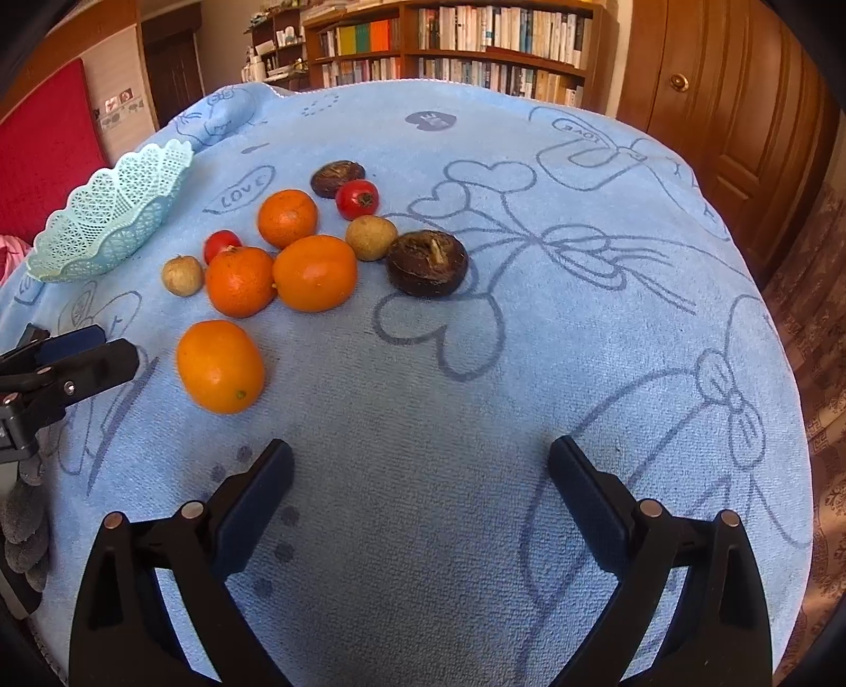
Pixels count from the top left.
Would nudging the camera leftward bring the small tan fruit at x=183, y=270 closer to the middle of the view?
yes

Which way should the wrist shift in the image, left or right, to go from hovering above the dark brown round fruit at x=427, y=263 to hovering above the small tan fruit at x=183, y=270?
left

